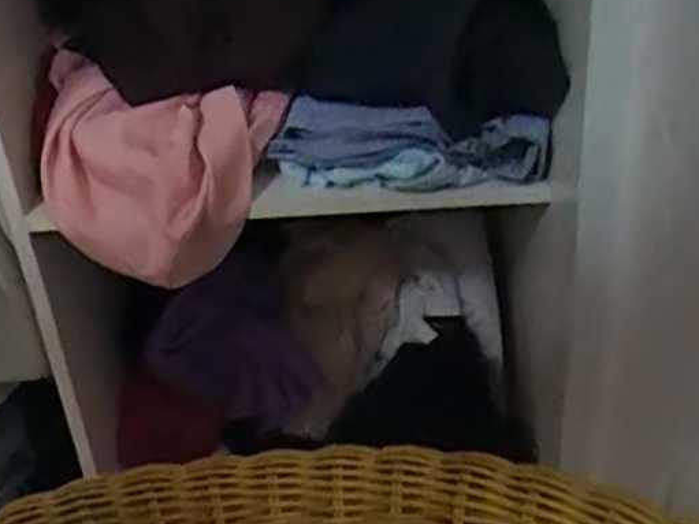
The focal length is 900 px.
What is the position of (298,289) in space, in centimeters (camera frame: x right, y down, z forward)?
(-7.0, 3.8, 124.9)

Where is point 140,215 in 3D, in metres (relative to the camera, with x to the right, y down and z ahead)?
(-0.200, -0.044, 0.863)

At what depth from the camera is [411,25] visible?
0.892 m

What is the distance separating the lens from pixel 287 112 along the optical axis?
0.886 m

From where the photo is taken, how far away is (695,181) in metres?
0.663

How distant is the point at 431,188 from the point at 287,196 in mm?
159

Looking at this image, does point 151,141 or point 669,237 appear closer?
point 669,237

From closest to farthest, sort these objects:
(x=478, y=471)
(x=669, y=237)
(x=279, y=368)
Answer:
(x=478, y=471) < (x=669, y=237) < (x=279, y=368)

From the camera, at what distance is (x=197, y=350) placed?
3.728ft

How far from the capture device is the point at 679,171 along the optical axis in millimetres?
676

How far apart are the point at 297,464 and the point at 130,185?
0.478 m

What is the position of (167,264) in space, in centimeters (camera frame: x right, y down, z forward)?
(-17.4, 0.3, 86.2)

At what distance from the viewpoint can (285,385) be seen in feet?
3.654

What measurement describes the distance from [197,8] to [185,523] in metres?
0.593

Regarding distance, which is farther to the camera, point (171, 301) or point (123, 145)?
point (171, 301)

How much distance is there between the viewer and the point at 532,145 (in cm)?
84.0

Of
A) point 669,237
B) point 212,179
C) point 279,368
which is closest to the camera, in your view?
point 669,237

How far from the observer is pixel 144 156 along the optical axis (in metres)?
0.859

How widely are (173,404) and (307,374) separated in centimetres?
17.5

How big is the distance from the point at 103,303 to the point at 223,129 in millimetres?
355

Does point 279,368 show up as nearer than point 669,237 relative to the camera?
No

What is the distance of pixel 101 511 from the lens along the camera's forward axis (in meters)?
0.468
